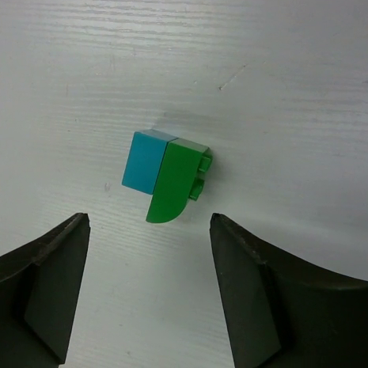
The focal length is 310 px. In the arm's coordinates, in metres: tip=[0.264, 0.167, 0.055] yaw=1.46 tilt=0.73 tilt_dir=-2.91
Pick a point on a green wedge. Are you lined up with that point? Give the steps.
Green wedge: pixel (175, 187)
Going straight down, the gripper lands at: (162, 207)
Offset right in the picture ≈ 0.007 m
Offset up in the picture ≈ 0.012 m
Picture right, in the arm's axes = (cos(yaw), sin(yaw)) = (cos(1.46), sin(1.46)) = (0.111, 0.994)
Picture up, in the arm's axes = (-sin(yaw), cos(yaw)) = (-0.994, 0.111)
Move = offset right × picture right + offset up × picture up = 0.007 × (0.111, 0.994) + 0.012 × (-0.994, 0.111) = (-0.011, 0.008) m
New position = tip + move = (0.264, 0.167) + (-0.011, 0.008) = (0.253, 0.175) m
Distance to move = √((-0.011)² + 0.008²) = 0.014 m
Lined up (within 0.02 m)? 0.014 < 0.02, so yes
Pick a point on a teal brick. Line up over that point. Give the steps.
Teal brick: pixel (147, 161)
Going straight down, the gripper lands at: (162, 207)
Offset right in the picture ≈ -0.008 m
Offset up in the picture ≈ 0.025 m
Picture right, in the arm's axes = (cos(yaw), sin(yaw)) = (cos(1.46), sin(1.46)) = (0.111, 0.994)
Picture up, in the arm's axes = (-sin(yaw), cos(yaw)) = (-0.994, 0.111)
Move = offset right × picture right + offset up × picture up = -0.008 × (0.111, 0.994) + 0.025 × (-0.994, 0.111) = (-0.026, -0.005) m
New position = tip + move = (0.264, 0.167) + (-0.026, -0.005) = (0.238, 0.162) m
Distance to move = √((-0.026)² + (-0.005)²) = 0.026 m
Lined up already (within 0.02 m)? 0.026 ≥ 0.02, so no
